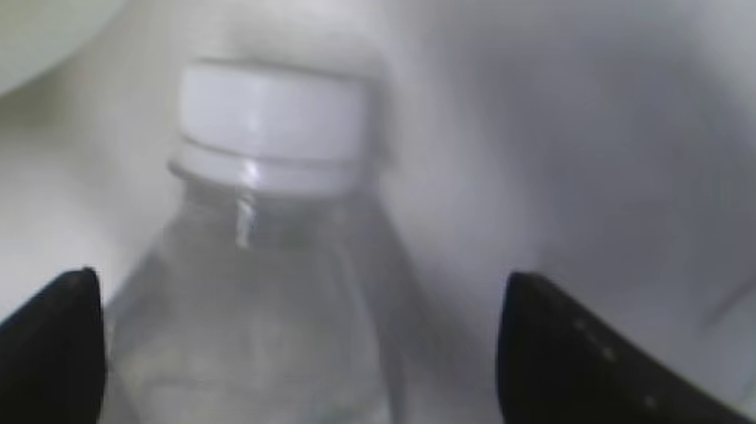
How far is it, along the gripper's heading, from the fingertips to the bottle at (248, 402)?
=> around 13 millimetres
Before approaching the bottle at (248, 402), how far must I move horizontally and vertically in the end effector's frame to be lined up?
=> left: 10 millimetres; down: 23 millimetres
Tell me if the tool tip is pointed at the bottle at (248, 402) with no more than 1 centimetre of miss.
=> no
